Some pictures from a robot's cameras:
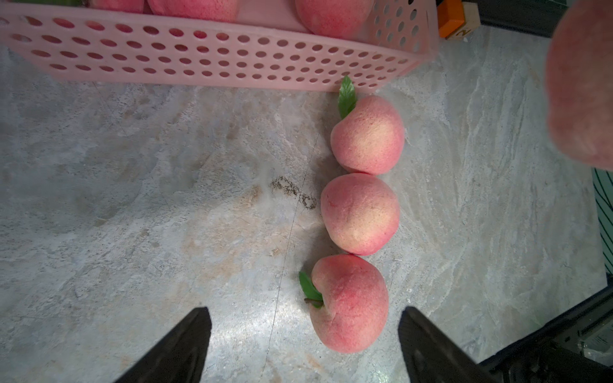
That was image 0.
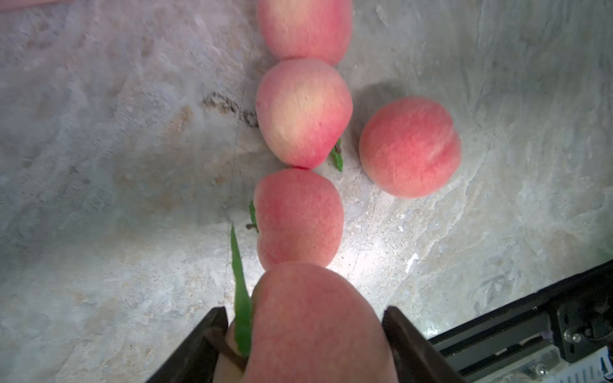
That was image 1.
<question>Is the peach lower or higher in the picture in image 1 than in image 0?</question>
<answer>higher</answer>
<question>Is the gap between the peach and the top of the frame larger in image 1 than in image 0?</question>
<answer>no</answer>
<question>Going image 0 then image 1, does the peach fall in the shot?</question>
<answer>no</answer>
